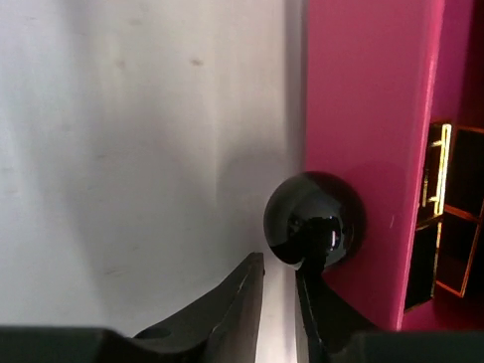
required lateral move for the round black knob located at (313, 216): Right
